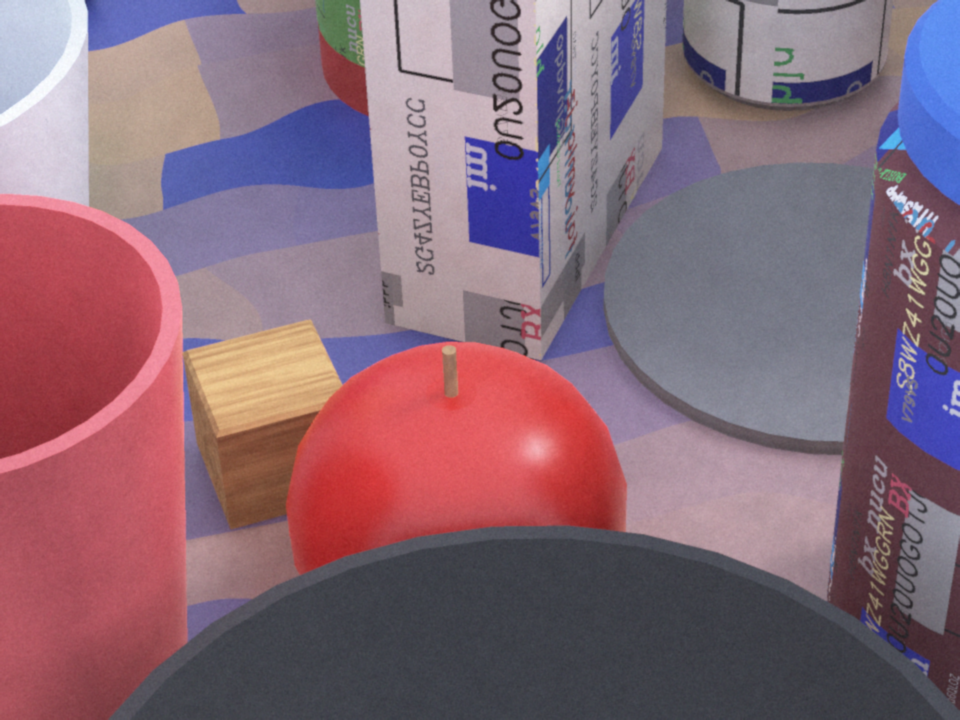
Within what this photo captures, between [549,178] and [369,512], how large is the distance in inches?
4.17

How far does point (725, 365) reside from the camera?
47.0cm

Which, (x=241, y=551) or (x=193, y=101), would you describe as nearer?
(x=241, y=551)

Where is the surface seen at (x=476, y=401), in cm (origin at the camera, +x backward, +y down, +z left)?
(-38.2, 0.7, 0.1)

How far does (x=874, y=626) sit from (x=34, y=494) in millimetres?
156

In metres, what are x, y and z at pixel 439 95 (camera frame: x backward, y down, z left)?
(-0.441, -0.054, 0.008)

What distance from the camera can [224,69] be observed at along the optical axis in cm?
57.1

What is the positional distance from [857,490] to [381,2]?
0.455ft

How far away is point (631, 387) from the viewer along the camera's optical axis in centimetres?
47.1

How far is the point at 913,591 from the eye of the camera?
373 millimetres

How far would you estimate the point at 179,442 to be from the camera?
351mm

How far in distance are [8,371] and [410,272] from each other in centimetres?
11.7

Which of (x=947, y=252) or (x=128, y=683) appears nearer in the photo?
(x=947, y=252)

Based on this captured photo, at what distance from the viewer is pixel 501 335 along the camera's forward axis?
18.79 inches

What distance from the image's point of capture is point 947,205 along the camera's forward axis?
1.078ft

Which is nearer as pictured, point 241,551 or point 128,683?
point 128,683

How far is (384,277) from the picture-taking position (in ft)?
1.574
